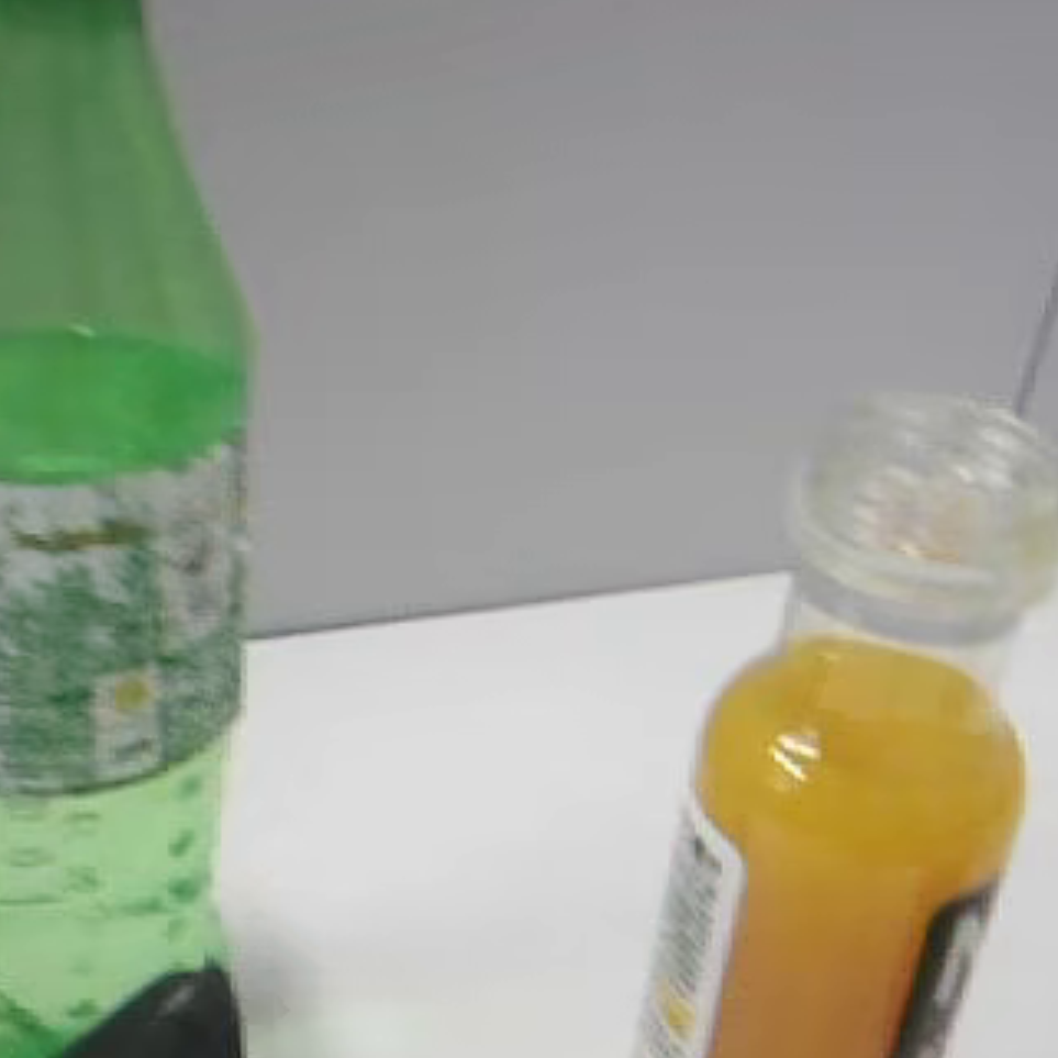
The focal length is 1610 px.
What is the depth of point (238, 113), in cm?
43.0
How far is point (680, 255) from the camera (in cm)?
50.4
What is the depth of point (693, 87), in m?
0.477
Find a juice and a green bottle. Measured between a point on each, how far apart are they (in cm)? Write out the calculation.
Juice: pixel (815, 1039), depth: about 25.0 cm
Green bottle: pixel (54, 578), depth: about 25.6 cm
Gap across the image: about 13.9 cm
Depth gap = 25.6 - 25.0 = 0.6 cm
Total distance = sqrt(gap across the image^2 + depth gap^2) = sqrt(13.9^2 + 0.6^2) = 13.9 cm
